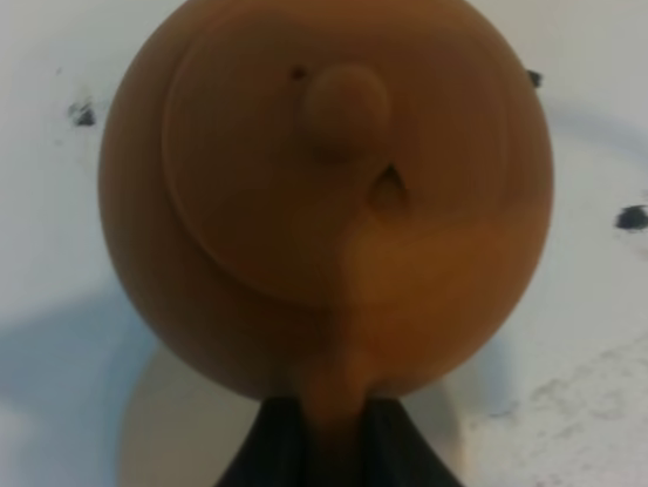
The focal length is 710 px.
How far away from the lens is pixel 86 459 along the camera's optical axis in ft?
0.774

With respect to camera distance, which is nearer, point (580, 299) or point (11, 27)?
point (580, 299)

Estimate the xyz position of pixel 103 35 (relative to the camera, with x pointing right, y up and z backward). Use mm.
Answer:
(-84, 79, -271)

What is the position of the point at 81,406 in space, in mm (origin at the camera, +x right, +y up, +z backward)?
(-82, -55, -240)

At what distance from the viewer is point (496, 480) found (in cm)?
22.8

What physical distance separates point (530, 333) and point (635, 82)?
0.317ft

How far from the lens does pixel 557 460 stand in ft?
0.748

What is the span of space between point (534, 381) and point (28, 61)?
0.709ft

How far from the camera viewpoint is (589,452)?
22.8 cm

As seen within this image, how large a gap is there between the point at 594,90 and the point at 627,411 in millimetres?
109

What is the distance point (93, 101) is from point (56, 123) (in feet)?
0.051

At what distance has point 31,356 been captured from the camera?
24.5cm

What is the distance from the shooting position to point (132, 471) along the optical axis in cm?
23.2

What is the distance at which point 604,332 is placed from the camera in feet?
0.774

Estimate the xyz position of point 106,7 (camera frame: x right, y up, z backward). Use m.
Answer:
(-0.083, 0.090, -0.273)

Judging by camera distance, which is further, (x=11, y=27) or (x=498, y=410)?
(x=11, y=27)

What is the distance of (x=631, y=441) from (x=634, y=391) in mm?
16

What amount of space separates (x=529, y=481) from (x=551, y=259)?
72 millimetres

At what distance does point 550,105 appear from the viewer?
0.254 metres

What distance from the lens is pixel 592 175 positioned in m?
0.248
